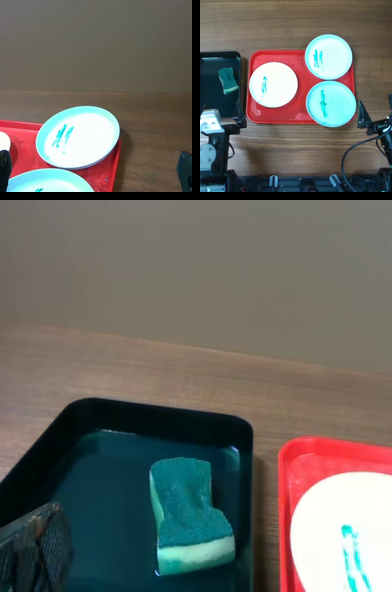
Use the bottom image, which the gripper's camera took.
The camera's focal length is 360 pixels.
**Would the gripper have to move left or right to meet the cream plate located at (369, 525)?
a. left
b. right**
b.

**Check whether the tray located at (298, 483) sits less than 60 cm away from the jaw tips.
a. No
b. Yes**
b.

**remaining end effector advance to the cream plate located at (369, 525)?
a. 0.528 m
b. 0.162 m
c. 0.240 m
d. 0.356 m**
b.

